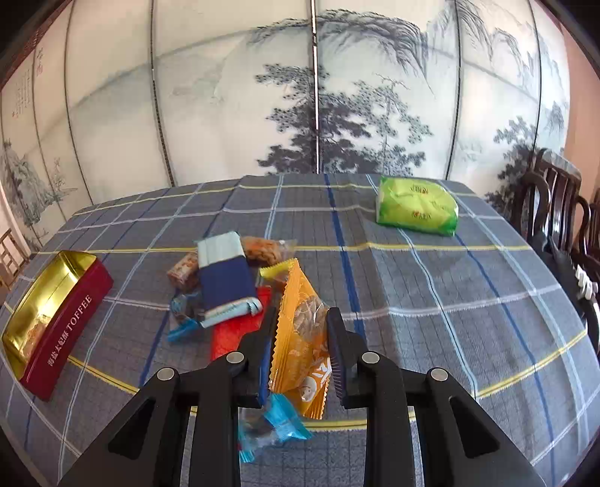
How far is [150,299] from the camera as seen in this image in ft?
0.802

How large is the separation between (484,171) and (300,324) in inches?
39.35

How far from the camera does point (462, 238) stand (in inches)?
12.63

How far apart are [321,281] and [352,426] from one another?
0.537 feet

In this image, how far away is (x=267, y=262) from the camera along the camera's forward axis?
28.2cm

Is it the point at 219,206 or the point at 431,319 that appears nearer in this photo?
the point at 431,319

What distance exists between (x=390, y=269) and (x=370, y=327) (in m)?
0.090

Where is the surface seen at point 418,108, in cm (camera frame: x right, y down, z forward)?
(36.7, -45.4, 55.0)

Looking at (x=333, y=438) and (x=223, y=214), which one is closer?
(x=333, y=438)

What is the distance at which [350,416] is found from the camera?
14.7cm

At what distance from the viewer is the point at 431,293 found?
24.0cm

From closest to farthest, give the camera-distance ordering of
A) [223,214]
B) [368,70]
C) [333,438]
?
[333,438] < [223,214] < [368,70]

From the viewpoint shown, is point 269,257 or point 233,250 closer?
point 233,250

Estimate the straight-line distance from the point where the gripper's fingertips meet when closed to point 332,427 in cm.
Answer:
10.1

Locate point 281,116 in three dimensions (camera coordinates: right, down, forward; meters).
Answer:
(-0.054, -0.386, 0.567)

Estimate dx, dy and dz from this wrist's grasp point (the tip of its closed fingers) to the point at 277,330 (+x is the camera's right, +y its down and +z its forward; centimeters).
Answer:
(-1.1, -0.2, -3.2)

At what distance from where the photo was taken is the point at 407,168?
68.4cm

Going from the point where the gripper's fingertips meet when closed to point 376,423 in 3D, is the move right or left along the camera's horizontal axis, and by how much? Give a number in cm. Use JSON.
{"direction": "right", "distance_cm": 1.9}

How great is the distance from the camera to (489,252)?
29.0cm

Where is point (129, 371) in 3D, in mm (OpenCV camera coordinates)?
(-178, 122, 166)

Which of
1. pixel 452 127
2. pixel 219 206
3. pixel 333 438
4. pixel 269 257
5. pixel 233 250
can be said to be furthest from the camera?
pixel 452 127

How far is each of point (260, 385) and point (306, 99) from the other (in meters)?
0.663

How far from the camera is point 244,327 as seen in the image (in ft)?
0.667

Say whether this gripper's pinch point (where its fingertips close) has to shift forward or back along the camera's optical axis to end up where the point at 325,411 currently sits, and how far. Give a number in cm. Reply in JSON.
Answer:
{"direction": "forward", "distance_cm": 2.2}

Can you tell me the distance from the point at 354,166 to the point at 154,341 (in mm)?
680

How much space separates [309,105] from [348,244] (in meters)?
0.462

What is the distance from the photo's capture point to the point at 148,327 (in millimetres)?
212
